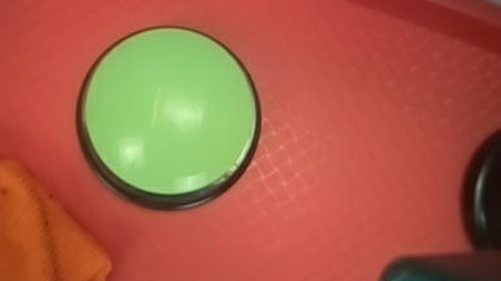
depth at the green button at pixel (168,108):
17.8 cm
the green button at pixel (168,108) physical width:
7.7 cm
